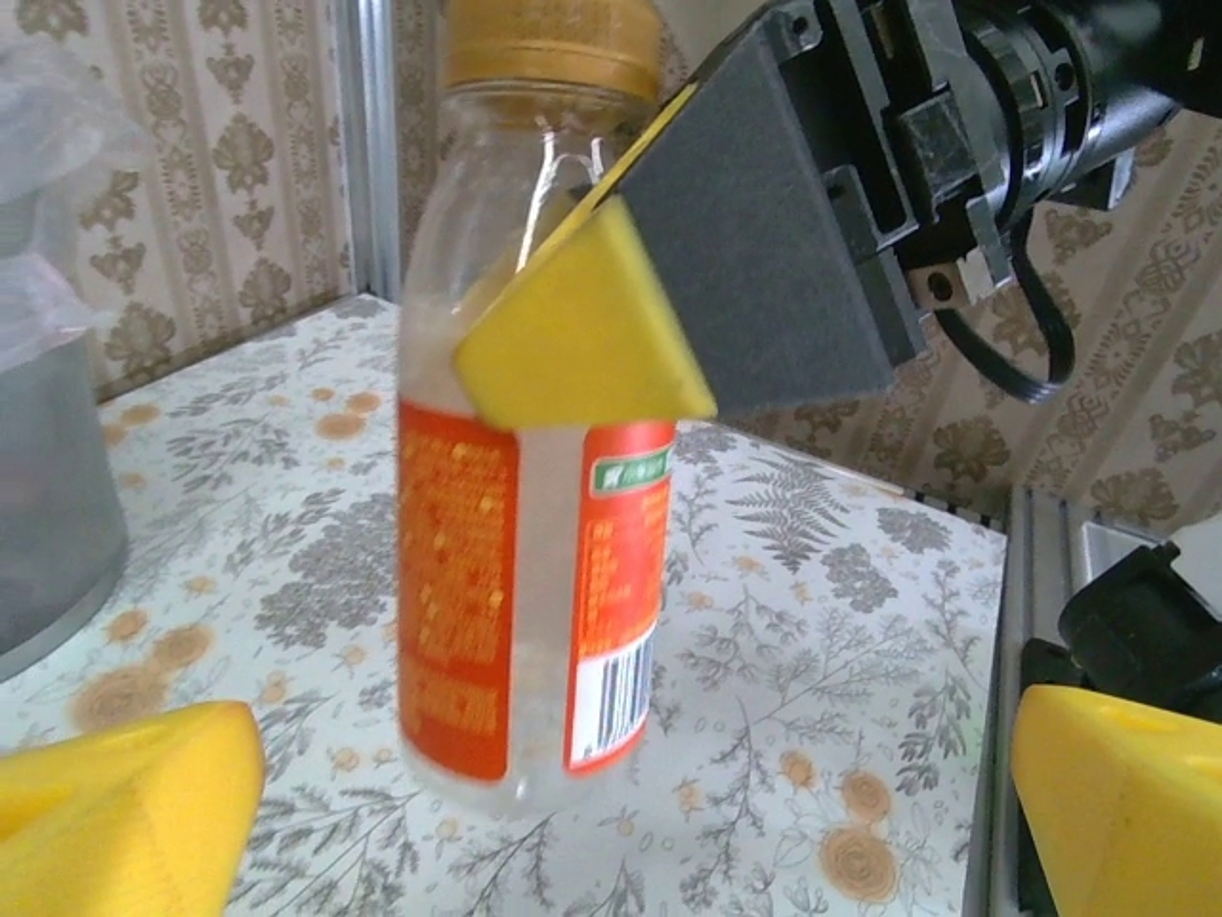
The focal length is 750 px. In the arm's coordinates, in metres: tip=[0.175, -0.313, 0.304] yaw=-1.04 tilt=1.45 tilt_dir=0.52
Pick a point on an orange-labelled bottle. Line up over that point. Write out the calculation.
Orange-labelled bottle: at (535, 574)
Going straight down, the gripper lands: below the picture
Gap right in the picture: about -0.016 m
Gap up in the picture: about 0.040 m
Picture right, in the arm's axes = (cos(yaw), sin(yaw)) = (cos(-1.04), sin(-1.04)) = (0.506, -0.862)
Picture up, in the arm's axes = (-sin(yaw), cos(yaw)) = (0.862, 0.506)
Move = gap right * picture right + gap up * picture up = -0.016 * (0.506, -0.862) + 0.040 * (0.862, 0.506) = (0.026, 0.034) m
Target = tip + move = (0.175, -0.313) + (0.026, 0.034) = (0.201, -0.279) m
Length of the move = sqrt(0.026^2 + 0.034^2) = 0.043 m
Lined up before the move (within 0.02 m)? 0.043 >= 0.02, so no
